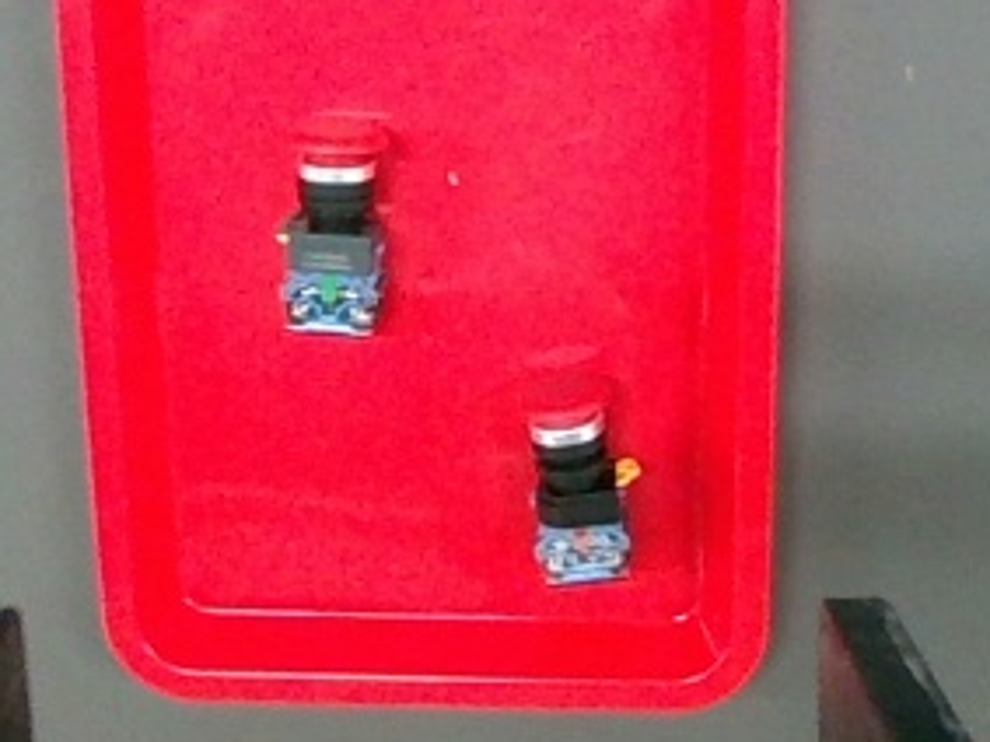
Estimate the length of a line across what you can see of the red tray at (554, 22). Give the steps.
True span: about 26.7 cm
Edges: (78, 278), (774, 278)
Apparent span = 774 - 78 = 696 px
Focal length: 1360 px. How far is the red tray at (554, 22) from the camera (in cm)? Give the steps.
Distance = focal length * true span / apparent span = 1360 * 26.7 / 696 = 52.2 cm
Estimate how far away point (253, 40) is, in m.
0.520
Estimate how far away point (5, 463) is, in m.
0.560
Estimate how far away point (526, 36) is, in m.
0.514
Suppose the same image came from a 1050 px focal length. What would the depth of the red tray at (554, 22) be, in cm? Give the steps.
Distance = focal length * true span / apparent span = 1050 * 26.7 / 696 = 40.3 cm
